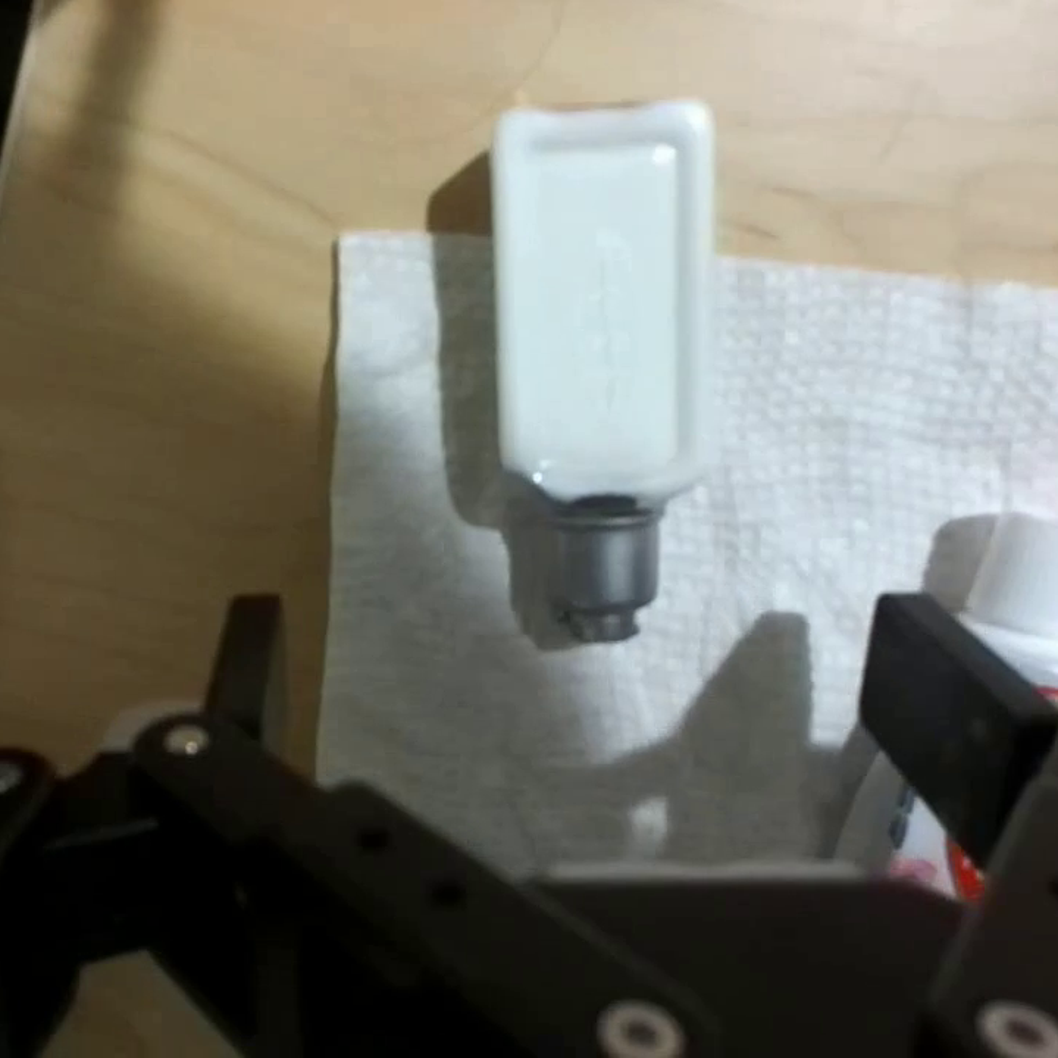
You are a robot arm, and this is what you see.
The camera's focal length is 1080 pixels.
The breadth of the small white bottle is about 31 millimeters.
The actual length of the small white bottle is close to 79 millimeters.
Relative to the camera, the small white bottle sits at a depth of 155 millimeters.
